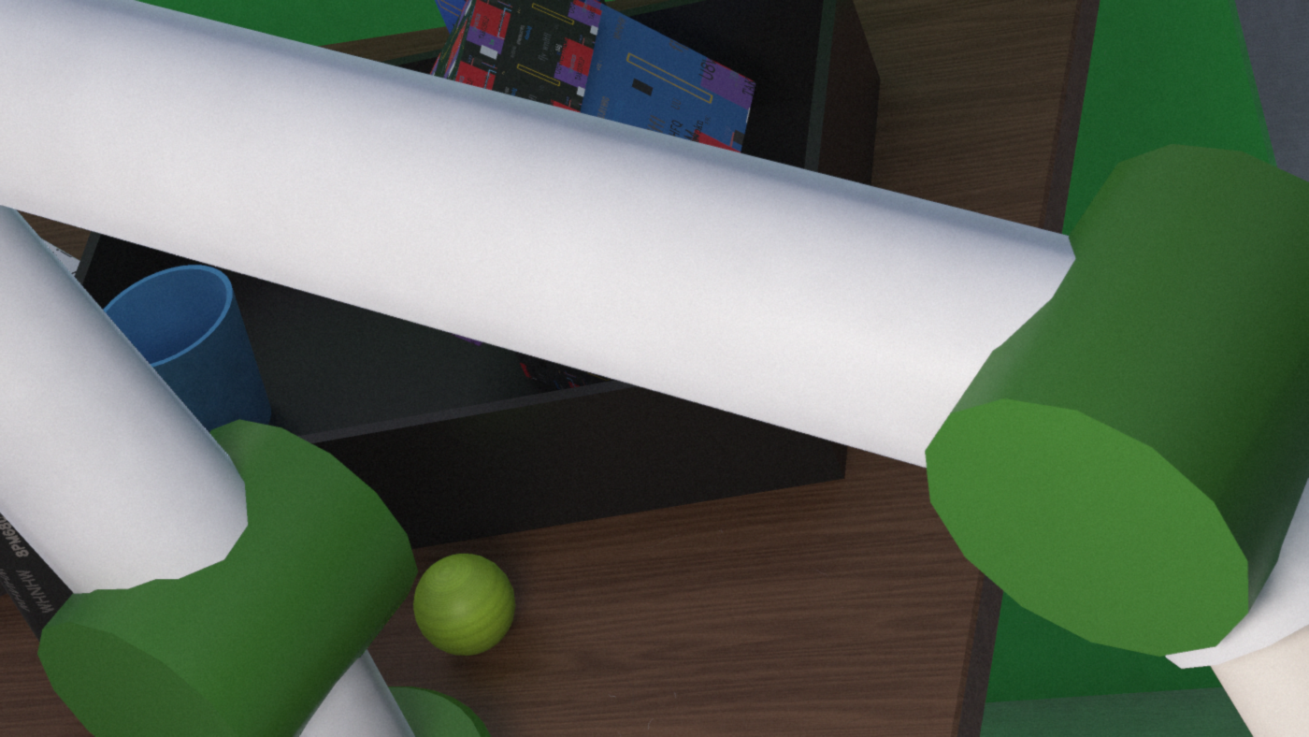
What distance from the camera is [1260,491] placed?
2.940 ft

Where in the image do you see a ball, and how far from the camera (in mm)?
(464, 604), 1402 mm

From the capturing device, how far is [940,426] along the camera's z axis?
0.944 meters

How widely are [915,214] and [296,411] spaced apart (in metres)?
0.698

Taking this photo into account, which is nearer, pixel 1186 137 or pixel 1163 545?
pixel 1163 545

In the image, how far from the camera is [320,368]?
1.626 m

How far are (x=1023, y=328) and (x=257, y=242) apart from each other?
259 millimetres

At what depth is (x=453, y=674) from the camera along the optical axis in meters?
1.427

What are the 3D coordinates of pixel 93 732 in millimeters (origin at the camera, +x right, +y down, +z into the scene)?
(-225, 146, 1276)

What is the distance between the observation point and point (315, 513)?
124.0 cm

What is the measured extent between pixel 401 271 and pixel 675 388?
0.096 m

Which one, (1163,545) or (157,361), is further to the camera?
(157,361)

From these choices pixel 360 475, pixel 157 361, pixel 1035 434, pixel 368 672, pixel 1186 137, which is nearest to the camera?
pixel 1035 434

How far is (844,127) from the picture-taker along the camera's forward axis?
156.1cm

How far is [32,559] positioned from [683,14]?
45.5 centimetres

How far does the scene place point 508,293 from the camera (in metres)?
0.992

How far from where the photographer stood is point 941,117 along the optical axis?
1619 mm

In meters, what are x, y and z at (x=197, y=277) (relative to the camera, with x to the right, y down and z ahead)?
(-0.229, -0.046, 1.593)
